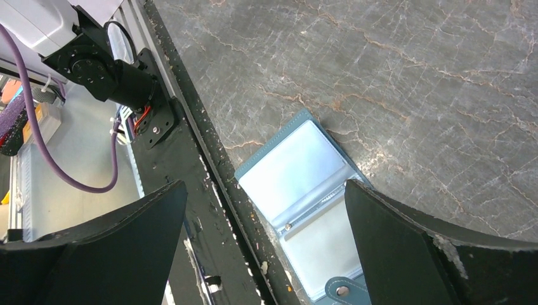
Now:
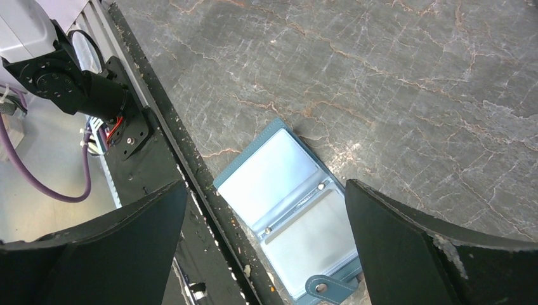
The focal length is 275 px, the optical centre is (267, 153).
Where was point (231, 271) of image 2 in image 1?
[248, 267]
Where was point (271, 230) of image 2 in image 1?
[291, 226]
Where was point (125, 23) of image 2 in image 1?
[158, 17]
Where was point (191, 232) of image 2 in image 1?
[210, 224]
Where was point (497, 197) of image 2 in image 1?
out of view
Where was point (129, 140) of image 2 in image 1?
[154, 129]
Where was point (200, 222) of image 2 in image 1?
[219, 214]
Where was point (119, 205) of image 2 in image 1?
[142, 193]
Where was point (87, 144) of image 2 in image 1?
[117, 133]
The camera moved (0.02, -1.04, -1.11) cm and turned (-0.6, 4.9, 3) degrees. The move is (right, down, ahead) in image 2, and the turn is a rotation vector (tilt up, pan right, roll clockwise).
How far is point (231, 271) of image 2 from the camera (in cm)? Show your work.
In image 1: (248, 267)
Lens distortion: small
Corrected for the turn = (248, 267) rotated by (0.6, -4.9, -3) degrees = (230, 266)
Disparity in y = 266 - 271 = -5 px, too small to triangulate
Estimated depth ≈ 29.5 cm
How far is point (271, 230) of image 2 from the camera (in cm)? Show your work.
In image 1: (291, 226)
Lens distortion: small
Corrected for the turn = (291, 226) rotated by (0.6, -4.9, -3) degrees = (271, 222)
Disparity in y = 222 - 230 = -8 px, too small to triangulate
Estimated depth ≈ 27.3 cm
